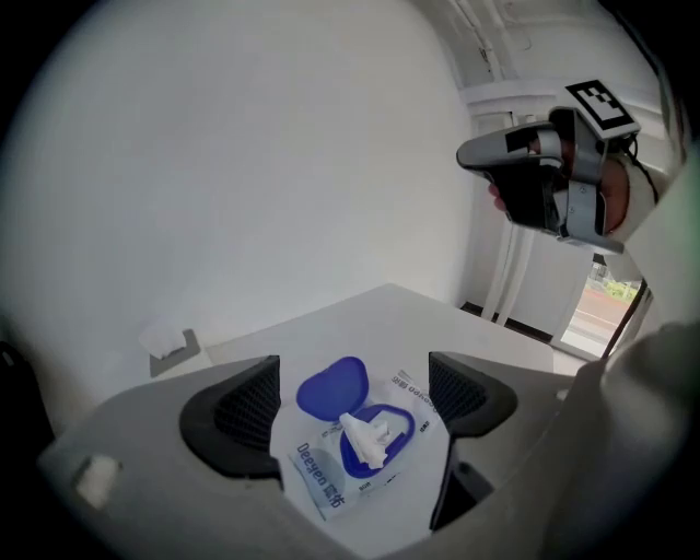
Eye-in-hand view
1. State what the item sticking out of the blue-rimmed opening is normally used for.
Wiping and cleaning.
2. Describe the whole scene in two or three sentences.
A wide-angle view looks past two dark, textured gripper pads at a pack of wipes with its blue lid open on a white table against a plain white wall. At the upper right, a hand holds a grey and black device with a black-and-white square marker on it. Behind it, a doorway or window shows some greenery outside.
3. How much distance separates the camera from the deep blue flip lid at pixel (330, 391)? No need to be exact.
approx. 190 mm
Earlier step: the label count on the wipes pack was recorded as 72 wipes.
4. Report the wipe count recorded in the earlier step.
The recorded count was 72 wipes.
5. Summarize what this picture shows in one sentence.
A gripper's jaws are positioned around an open pack of wipes with a blue lid on a white table, while a person's hand holds another device at the upper right.
